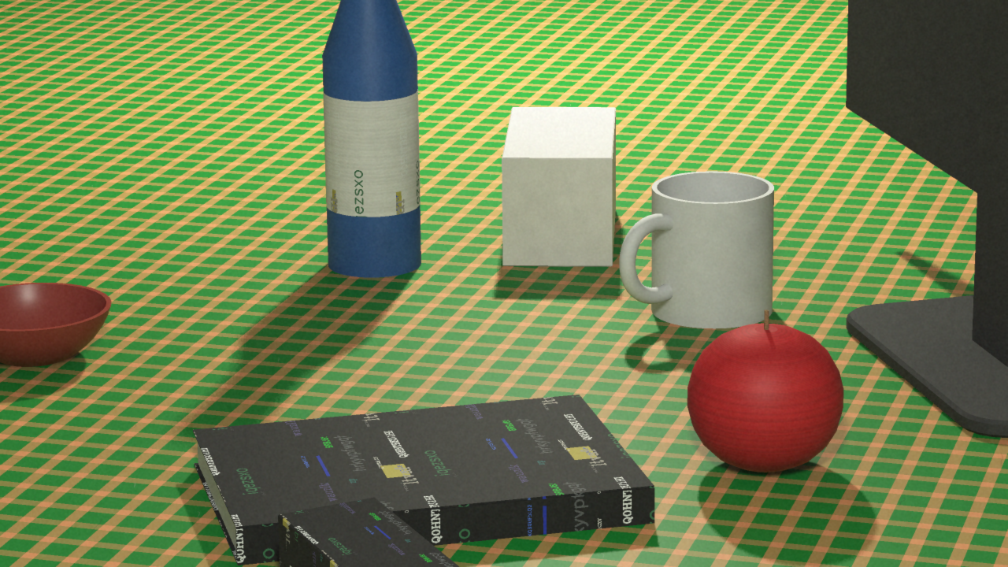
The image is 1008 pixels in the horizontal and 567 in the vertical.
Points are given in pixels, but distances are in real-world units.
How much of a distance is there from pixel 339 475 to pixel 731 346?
21.4 centimetres

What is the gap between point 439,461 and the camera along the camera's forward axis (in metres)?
1.60

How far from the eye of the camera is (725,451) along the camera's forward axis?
161.5 centimetres

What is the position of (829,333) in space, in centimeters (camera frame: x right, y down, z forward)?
(19.4, 3.0, 185.9)

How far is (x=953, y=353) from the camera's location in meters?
1.79

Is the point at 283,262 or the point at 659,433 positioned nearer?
the point at 659,433

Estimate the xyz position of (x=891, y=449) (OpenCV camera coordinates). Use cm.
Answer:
(20.7, 8.9, 166.7)

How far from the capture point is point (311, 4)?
9.100 feet

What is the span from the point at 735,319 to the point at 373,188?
252 mm

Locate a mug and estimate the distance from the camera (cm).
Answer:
[705, 250], 185.6 cm

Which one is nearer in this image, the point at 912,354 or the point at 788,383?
the point at 788,383

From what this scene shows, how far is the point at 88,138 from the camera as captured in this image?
232.5 cm

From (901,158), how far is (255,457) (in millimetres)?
780

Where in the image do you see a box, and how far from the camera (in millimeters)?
(559, 187), 1980 millimeters

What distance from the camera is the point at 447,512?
1.54 m

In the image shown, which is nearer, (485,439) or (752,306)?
(485,439)

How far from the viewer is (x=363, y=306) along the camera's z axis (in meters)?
1.92

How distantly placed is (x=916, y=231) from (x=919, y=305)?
195 mm

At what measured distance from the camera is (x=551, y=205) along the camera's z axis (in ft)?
6.51
